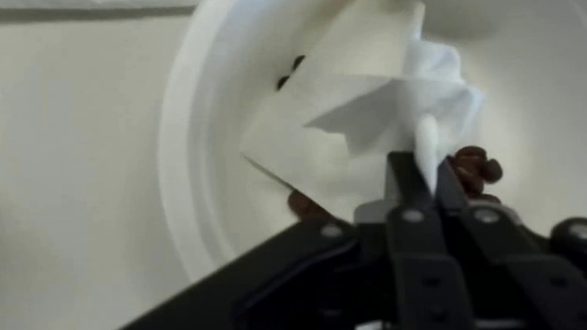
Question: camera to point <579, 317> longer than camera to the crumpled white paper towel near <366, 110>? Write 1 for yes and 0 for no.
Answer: 0

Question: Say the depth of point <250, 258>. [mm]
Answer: Depth: 113 millimeters.

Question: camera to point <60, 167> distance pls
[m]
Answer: Roughly 0.211 meters.

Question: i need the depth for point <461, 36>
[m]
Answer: Around 0.200 meters.

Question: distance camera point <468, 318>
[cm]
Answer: Depth: 9.0 centimeters.

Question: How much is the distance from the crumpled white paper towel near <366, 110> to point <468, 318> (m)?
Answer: It comes to 0.090 meters.

